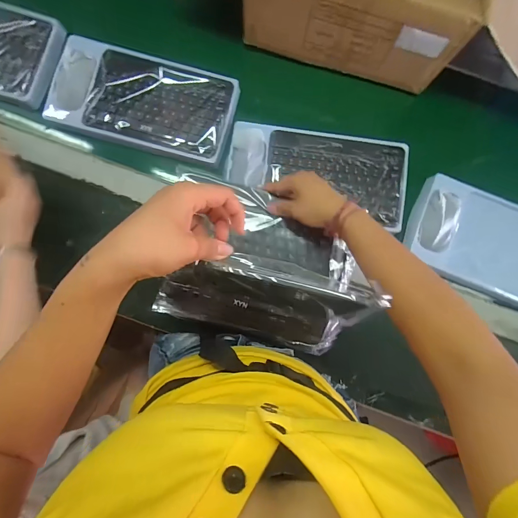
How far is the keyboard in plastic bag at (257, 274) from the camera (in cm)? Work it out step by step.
Opposite edges: (180, 177), (389, 306)
Actual size ≈ 36.7 cm
Size in pixels = √((389 − 180)² + (306 − 177)²) = 246 px
Focal length ≈ 320 px
Distance from the camera = focal length × actual size / size in pixels = 320 × 36.7 / 246 = 47.7 cm
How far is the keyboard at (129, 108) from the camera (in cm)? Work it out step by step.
Opposite edges: (52, 77), (232, 126)
Actual size ≈ 34.3 cm
Size in pixels = √((232 − 52)² + (126 − 77)²) = 187 px
Distance from the camera = focal length × actual size / size in pixels = 320 × 34.3 / 187 = 58.7 cm
